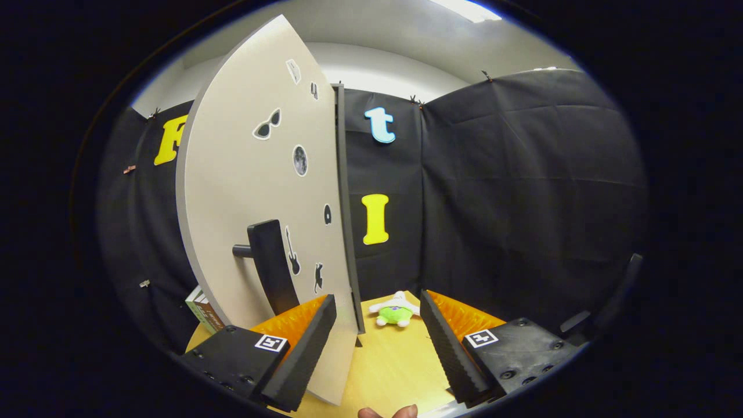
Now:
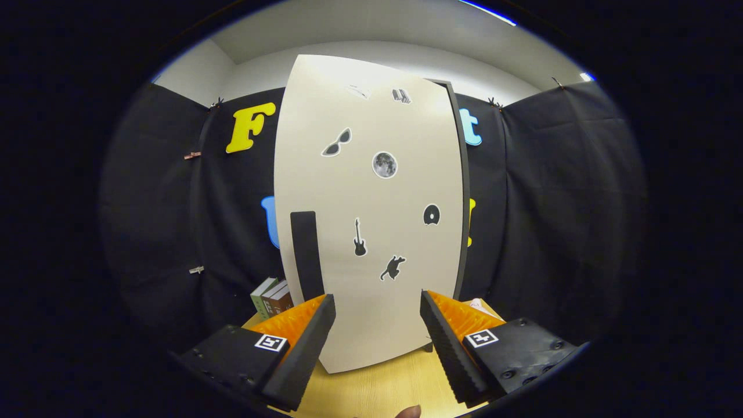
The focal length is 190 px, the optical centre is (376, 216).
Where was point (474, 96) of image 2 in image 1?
[395, 94]
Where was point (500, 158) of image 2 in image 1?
[415, 154]
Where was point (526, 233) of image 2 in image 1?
[445, 224]
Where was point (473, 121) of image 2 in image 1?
[389, 119]
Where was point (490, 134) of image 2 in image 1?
[406, 131]
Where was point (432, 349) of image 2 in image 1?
[356, 345]
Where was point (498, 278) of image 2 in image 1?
[425, 269]
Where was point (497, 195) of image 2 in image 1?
[412, 190]
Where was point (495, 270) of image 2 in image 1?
[420, 262]
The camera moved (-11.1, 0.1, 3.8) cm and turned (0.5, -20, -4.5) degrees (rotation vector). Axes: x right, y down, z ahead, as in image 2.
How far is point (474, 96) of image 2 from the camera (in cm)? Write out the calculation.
Match in image 1: (395, 94)
Lens distortion: too large to triangulate
Depth by eye ≈ 89.2 cm
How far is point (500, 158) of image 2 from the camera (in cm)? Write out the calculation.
Match in image 1: (415, 154)
Lens distortion: too large to triangulate
Depth by eye ≈ 93.1 cm
